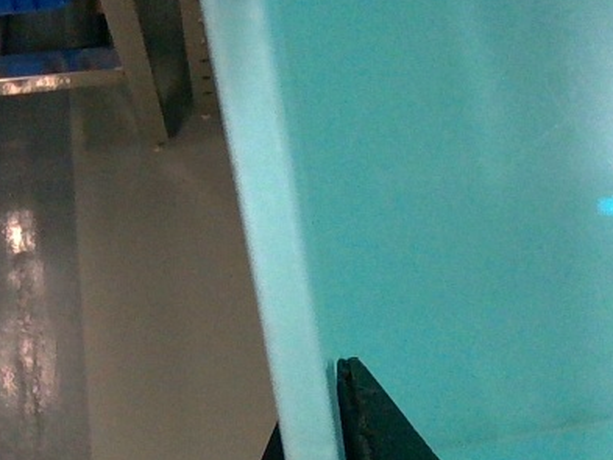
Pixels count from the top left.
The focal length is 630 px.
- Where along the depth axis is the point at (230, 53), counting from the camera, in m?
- 0.069 m
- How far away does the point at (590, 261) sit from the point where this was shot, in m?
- 0.160 m
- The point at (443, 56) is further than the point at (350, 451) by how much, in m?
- 0.066 m
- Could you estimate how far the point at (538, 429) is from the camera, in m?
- 0.165 m
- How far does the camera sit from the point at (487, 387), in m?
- 0.163 m
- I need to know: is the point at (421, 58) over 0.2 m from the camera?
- nope
